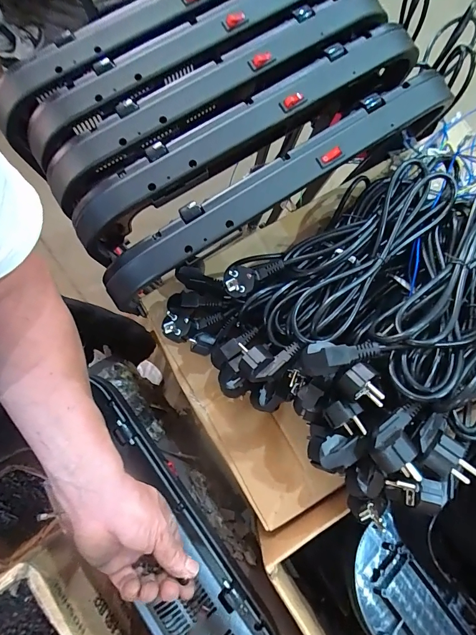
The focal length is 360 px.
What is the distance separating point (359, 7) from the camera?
1.391ft

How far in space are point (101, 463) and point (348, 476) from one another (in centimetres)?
25.1

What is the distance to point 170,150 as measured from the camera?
1.273 feet

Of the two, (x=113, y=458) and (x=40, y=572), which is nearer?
(x=113, y=458)

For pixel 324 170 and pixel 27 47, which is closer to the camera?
pixel 324 170

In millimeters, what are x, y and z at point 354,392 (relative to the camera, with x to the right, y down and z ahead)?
(108, 69, 331)

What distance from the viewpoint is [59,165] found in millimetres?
443

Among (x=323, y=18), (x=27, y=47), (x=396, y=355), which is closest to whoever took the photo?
(x=396, y=355)

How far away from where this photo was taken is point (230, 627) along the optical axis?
0.41m

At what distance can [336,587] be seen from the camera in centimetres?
44.7

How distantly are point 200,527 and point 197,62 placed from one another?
1.840ft

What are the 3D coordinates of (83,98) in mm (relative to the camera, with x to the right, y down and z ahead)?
(-177, -251, 408)

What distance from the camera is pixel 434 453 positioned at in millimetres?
302

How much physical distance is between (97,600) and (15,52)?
7.227ft

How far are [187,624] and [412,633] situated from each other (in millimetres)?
244

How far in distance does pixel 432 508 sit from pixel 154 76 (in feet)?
1.72

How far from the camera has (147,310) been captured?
48.1 centimetres

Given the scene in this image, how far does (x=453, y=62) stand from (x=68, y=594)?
0.91 metres

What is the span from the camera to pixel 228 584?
428mm

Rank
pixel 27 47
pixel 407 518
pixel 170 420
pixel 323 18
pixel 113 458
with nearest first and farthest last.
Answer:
pixel 113 458
pixel 323 18
pixel 407 518
pixel 170 420
pixel 27 47

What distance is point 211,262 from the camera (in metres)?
0.51

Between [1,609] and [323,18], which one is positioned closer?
[323,18]

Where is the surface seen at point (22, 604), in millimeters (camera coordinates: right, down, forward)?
(-350, 465, 579)
